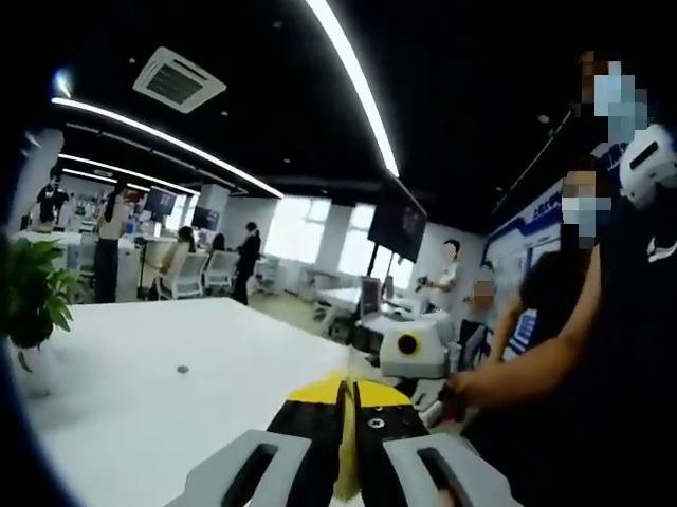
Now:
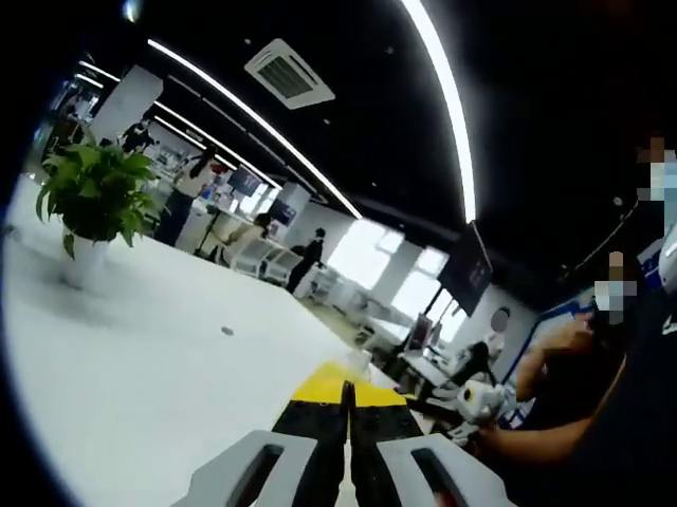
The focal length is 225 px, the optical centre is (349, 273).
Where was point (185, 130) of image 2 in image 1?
[94, 171]
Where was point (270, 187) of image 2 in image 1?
[188, 196]
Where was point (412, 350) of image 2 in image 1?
[367, 314]
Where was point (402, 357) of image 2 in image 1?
[360, 325]
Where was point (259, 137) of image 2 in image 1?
[164, 151]
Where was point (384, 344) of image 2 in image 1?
[343, 313]
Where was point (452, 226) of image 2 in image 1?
[372, 177]
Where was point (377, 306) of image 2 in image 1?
[324, 278]
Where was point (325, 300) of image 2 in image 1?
[274, 289]
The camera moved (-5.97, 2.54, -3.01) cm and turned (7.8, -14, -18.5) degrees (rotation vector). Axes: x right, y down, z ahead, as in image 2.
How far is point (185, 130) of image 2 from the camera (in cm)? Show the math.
Same point in image 1: (94, 171)
Lens distortion: too large to triangulate
Depth by eye ≈ 392.0 cm
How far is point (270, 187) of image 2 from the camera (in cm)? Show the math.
Same point in image 1: (188, 196)
Lens distortion: too large to triangulate
Depth by eye ≈ 544.8 cm
